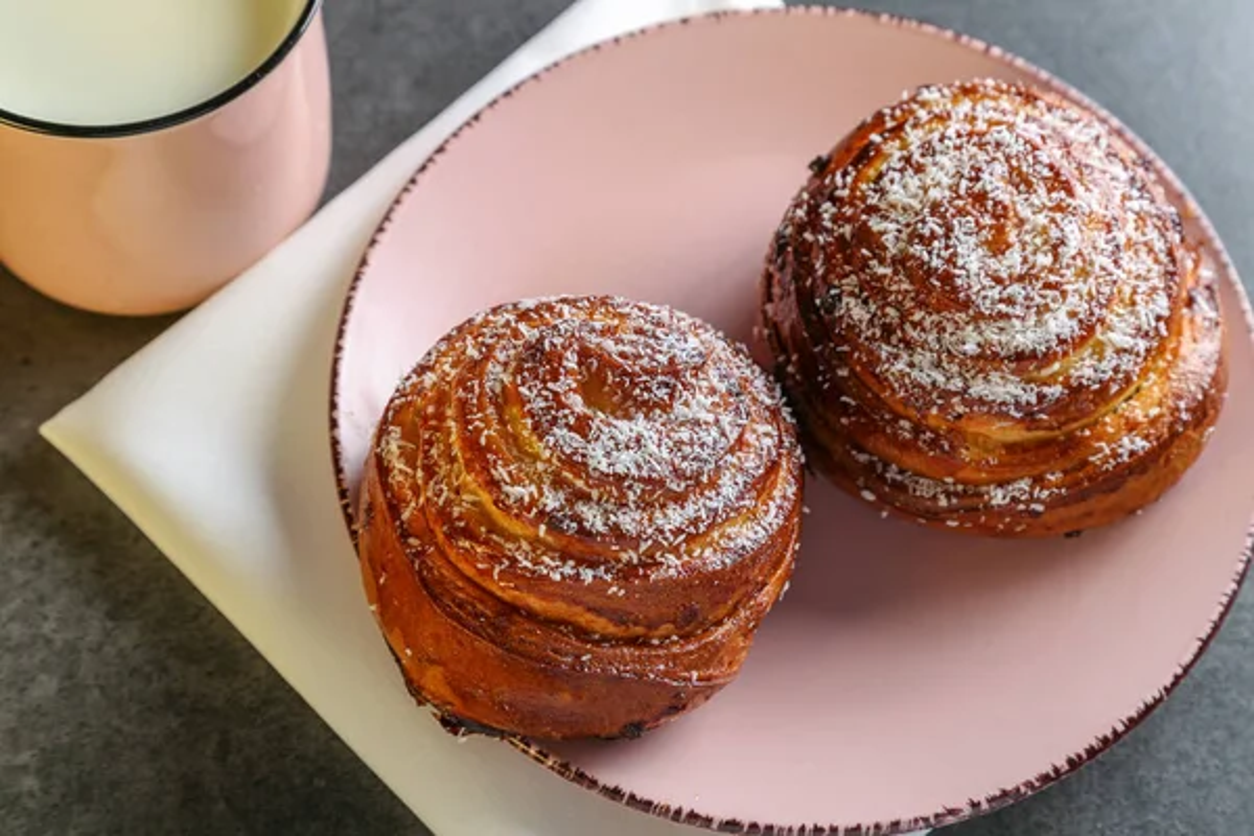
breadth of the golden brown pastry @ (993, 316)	102mm
